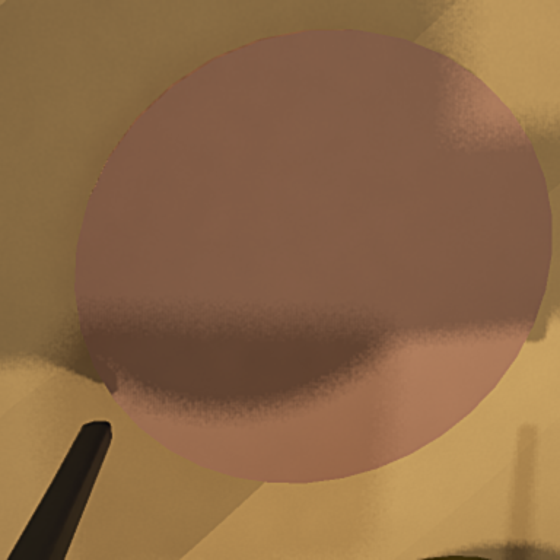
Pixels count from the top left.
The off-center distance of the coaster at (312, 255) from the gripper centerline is 0.7 cm to the left.
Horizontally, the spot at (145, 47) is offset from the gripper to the left.
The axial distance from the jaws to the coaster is 1.9 cm.
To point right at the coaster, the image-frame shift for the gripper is up.
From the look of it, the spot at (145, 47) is 10.8 cm from the camera.
